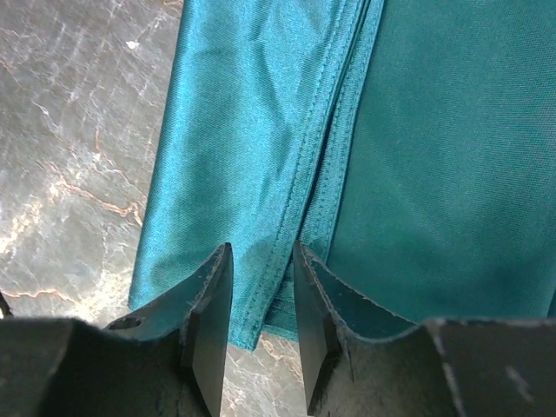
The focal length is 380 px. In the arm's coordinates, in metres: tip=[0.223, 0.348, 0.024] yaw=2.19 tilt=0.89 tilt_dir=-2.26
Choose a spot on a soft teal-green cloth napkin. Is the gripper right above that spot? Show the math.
Soft teal-green cloth napkin: pixel (405, 132)
Where the gripper would land: (268, 249)
Error right in the image ≈ 0.053 m
Error up in the image ≈ 0.046 m
Image right, in the arm's axes = (cos(yaw), sin(yaw)) = (cos(2.19), sin(2.19)) = (-0.580, 0.814)
Image up, in the arm's axes = (-sin(yaw), cos(yaw)) = (-0.814, -0.580)
Move = error right * image right + error up * image up = 0.053 * (-0.580, 0.814) + 0.046 * (-0.814, -0.580) = (-0.068, 0.016) m
Goal = tip + move = (0.223, 0.348) + (-0.068, 0.016) = (0.155, 0.364) m
Distance to move = sqrt((-0.068)^2 + 0.016^2) = 0.070 m
Lined up (within 0.02 m)? 0.070 >= 0.02, so no
